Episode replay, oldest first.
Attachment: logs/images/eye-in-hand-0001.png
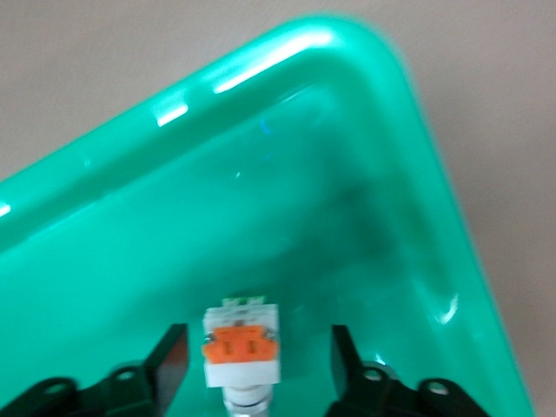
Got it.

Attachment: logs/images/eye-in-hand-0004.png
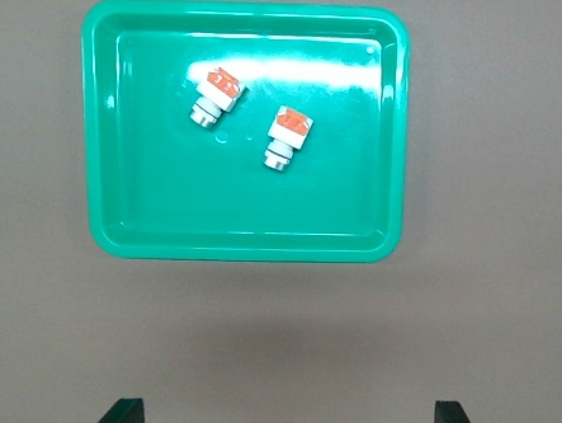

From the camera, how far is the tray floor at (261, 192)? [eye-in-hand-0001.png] 6.7 inches
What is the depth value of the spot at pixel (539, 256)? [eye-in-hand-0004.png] 21.8 inches
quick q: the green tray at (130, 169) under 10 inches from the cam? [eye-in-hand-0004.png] No
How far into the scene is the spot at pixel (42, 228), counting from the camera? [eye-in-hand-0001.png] 6.7 inches
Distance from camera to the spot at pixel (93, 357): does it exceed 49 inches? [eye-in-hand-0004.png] No
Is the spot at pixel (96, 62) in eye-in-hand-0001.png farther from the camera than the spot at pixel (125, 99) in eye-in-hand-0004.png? No
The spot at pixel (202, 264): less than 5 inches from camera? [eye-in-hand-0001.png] No
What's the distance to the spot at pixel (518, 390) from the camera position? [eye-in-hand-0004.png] 22.8 inches
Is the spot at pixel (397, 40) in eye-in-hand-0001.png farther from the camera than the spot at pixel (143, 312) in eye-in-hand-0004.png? No
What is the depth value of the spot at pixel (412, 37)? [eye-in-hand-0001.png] 6.0 inches
